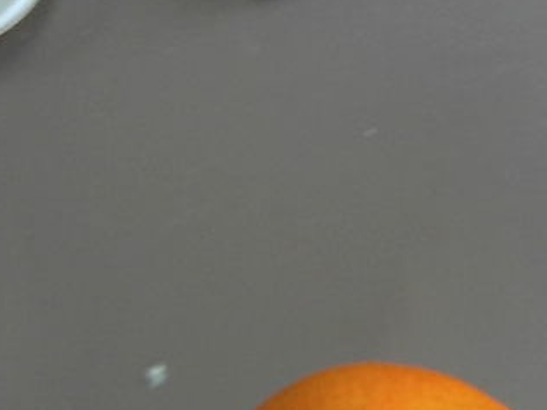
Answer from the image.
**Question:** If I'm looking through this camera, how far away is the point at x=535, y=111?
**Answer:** Roughly 234 mm.

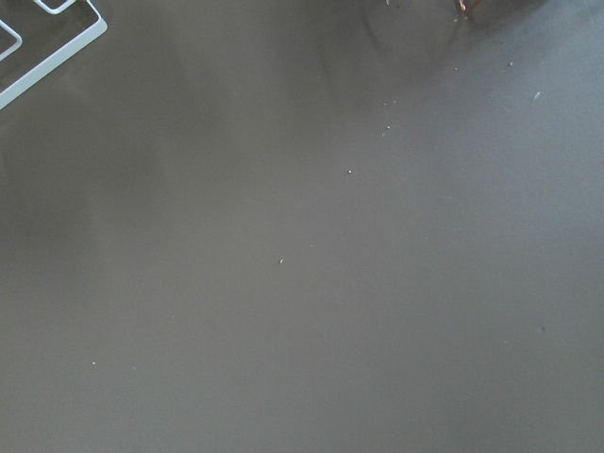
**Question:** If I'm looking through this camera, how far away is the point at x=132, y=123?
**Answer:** Roughly 342 mm.

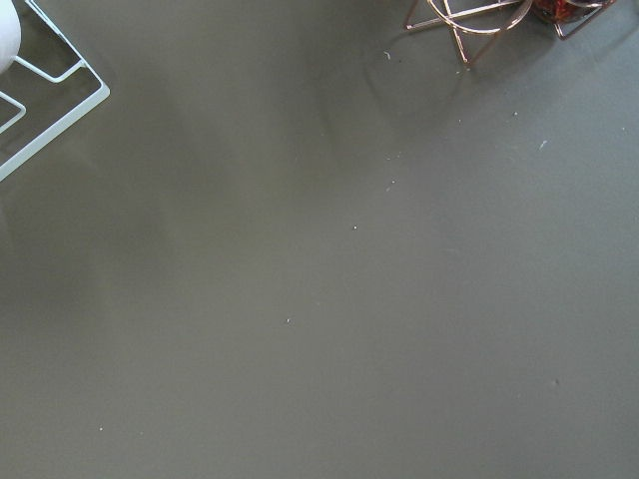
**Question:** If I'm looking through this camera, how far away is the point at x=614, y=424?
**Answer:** Roughly 380 mm.

